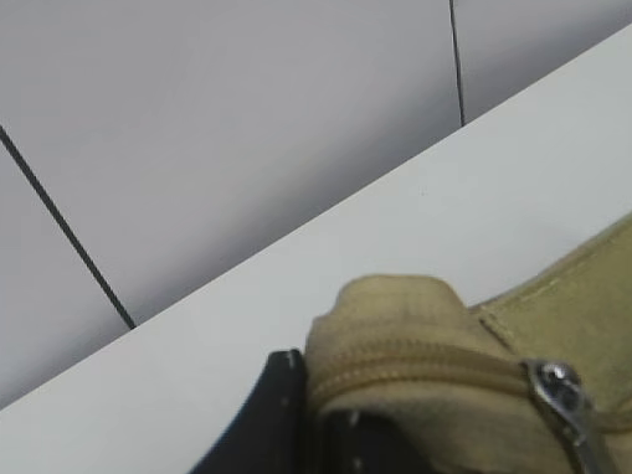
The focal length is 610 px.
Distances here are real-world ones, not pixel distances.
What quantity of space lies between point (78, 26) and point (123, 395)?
0.804 ft

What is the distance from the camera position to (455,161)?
20.46 inches

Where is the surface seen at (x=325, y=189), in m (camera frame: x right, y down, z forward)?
(0.009, -0.044, 0.562)

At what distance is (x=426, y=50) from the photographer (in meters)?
0.559

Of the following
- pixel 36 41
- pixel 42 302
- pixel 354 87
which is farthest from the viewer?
pixel 354 87

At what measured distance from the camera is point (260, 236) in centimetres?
53.9

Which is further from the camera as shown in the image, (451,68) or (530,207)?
(451,68)

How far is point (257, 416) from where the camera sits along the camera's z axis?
92 mm

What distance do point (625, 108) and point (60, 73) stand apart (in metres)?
0.439

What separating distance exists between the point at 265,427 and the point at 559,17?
64.5 centimetres

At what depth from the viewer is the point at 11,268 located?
421 mm

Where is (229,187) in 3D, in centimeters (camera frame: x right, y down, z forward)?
(-7.1, -4.0, 49.9)

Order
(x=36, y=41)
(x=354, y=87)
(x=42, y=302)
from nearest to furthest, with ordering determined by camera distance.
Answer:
(x=36, y=41) < (x=42, y=302) < (x=354, y=87)

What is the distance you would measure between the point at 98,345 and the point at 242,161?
0.187 metres

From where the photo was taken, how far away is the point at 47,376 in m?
0.473

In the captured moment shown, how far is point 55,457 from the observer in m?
0.396

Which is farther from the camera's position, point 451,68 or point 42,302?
point 451,68

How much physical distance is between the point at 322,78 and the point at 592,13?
33.3 cm

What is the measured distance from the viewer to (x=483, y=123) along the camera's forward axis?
1.802 ft

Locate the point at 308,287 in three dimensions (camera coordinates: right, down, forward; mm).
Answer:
(-6, 37, 452)

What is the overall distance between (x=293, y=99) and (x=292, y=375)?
419 mm

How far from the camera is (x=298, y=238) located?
19.50 inches
